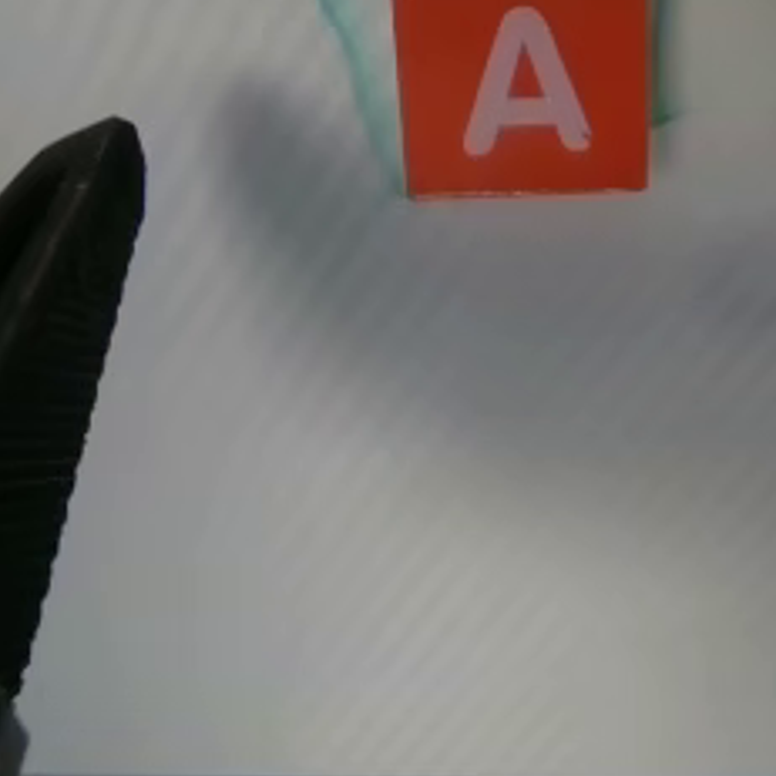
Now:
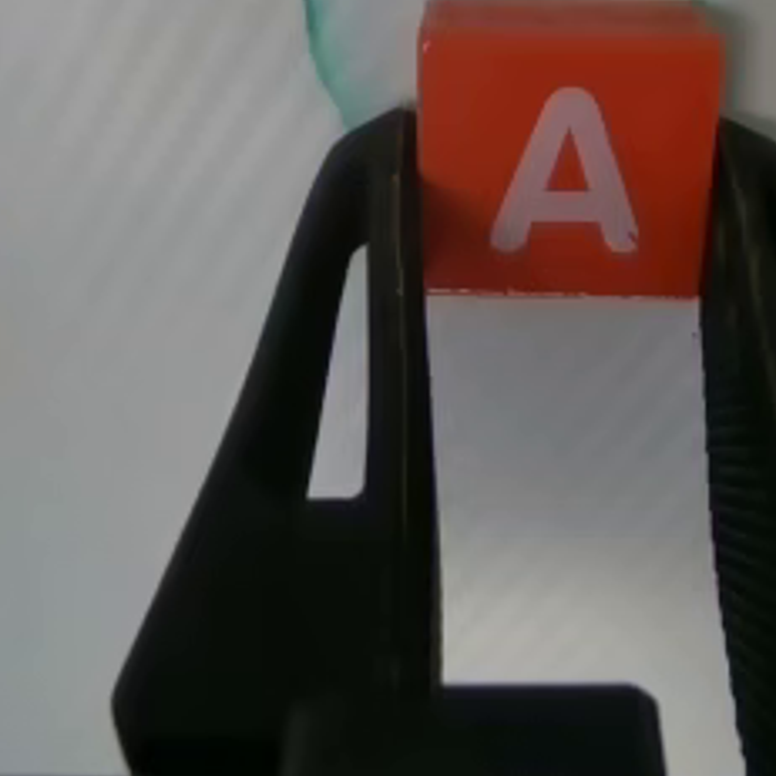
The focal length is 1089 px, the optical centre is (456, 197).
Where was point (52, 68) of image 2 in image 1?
[90, 7]
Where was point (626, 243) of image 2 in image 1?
[580, 142]
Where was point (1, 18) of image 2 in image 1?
out of view
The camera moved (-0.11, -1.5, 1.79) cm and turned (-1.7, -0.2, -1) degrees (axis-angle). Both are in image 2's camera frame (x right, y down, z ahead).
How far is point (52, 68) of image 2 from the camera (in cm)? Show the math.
In image 1: (90, 7)
Lens distortion: small
Corrected for the turn = (90, 7) rotated by (1.7, 0.2, 1) degrees = (96, -33)
Shift in y = -33 − 68 = -101 px
Pixels from centre = -33 − 197 = -230 px
Depth = (focal length × move down − pixels from centre × move ahead) / shift = (1089 × (-1.5) − (-230) × 1.79) / (-101) = (-1633.5 − (-411.7)) / (-101) = -1221.8 / (-101) = 12.1 cm
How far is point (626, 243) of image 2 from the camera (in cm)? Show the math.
In image 1: (580, 142)
Lens distortion: small
Corrected for the turn = (580, 142) rotated by (1.7, 0.2, 1) degrees = (585, 112)
Shift in y = 112 − 243 = -131 px
Pixels from centre = 112 − 197 = -85 px
Depth = (focal length × move down − pixels from centre × move ahead) / shift = (1089 × (-1.5) − (-85) × 1.79) / (-131) = (-1633.5 − (-152.15)) / (-131) = -1481.35 / (-131) = 11.3 cm
